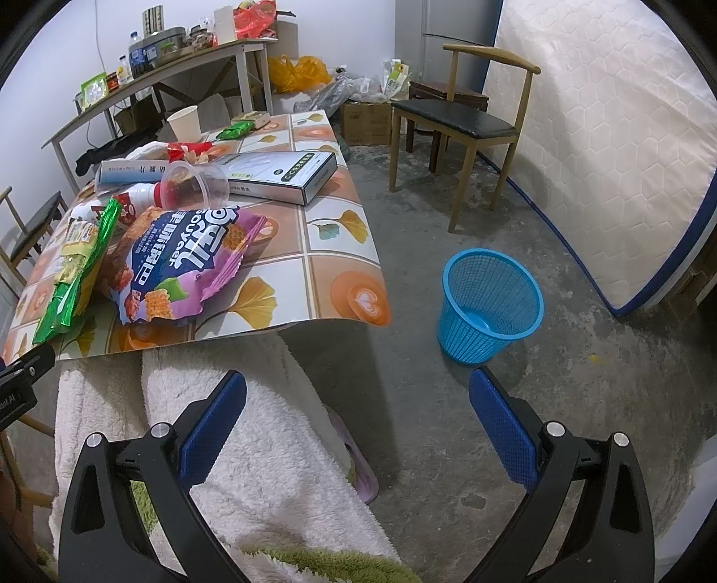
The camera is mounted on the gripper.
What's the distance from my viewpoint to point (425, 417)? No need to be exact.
About 59 centimetres from the camera.
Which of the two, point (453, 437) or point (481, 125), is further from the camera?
That's point (481, 125).
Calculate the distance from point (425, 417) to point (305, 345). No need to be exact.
Estimated: 36 centimetres.
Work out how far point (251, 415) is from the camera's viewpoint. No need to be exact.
Somewhere near 19 centimetres.
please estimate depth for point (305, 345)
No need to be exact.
71 centimetres, roughly.
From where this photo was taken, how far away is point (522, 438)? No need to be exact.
It's 6 centimetres away.
